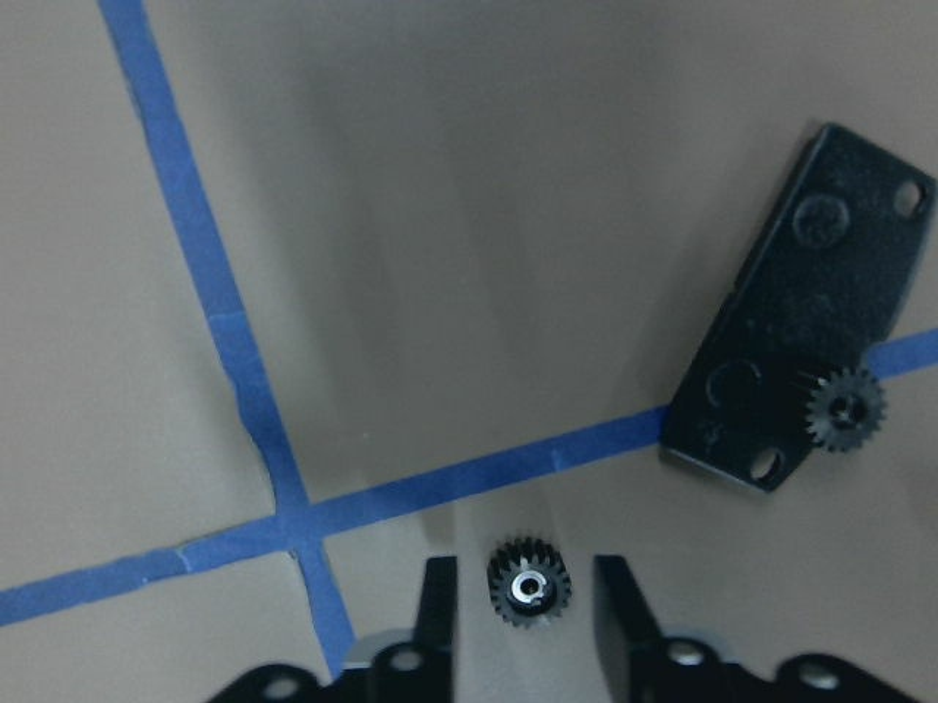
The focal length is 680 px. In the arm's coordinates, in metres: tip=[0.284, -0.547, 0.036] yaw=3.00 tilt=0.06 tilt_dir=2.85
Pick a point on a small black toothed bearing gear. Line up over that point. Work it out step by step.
Small black toothed bearing gear: at (529, 579)
Going straight down, the gripper lands at: (512, 547)
Error right in the picture ≈ 0.005 m
Error up in the picture ≈ -0.009 m
Picture right, in the arm's axes = (cos(yaw), sin(yaw)) = (cos(3.00), sin(3.00)) = (-0.990, 0.141)
Picture up, in the arm's axes = (-sin(yaw), cos(yaw)) = (-0.141, -0.990)
Move = error right · picture right + error up · picture up = 0.005 · (-0.990, 0.141) + (-0.009) · (-0.141, -0.990) = (-0.004, 0.010) m
Target = tip + move = (0.284, -0.547) + (-0.004, 0.010) = (0.280, -0.537) m
Distance to move = √((-0.004)² + 0.010²) = 0.011 m
Lined up to begin with (within 0.02 m)? 0.011 < 0.02, so yes
